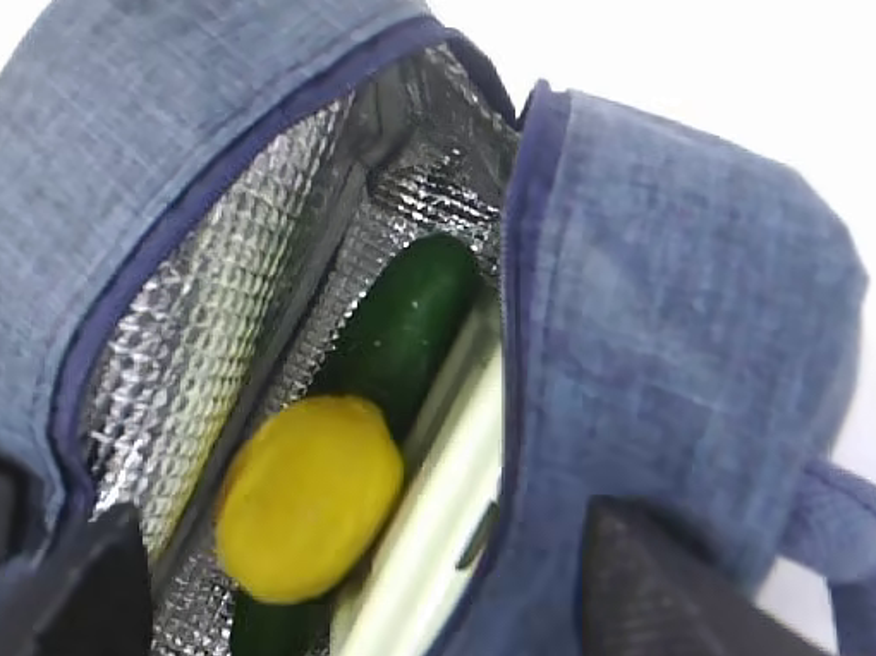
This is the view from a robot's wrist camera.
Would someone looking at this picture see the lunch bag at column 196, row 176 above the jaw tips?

yes

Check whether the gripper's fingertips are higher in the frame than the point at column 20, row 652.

yes

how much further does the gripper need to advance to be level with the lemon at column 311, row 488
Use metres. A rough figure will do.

approximately 0.10 metres

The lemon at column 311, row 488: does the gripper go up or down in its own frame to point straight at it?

down

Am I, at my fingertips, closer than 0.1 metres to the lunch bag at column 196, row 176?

yes

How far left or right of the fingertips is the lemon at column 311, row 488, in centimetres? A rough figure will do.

left 1 centimetre

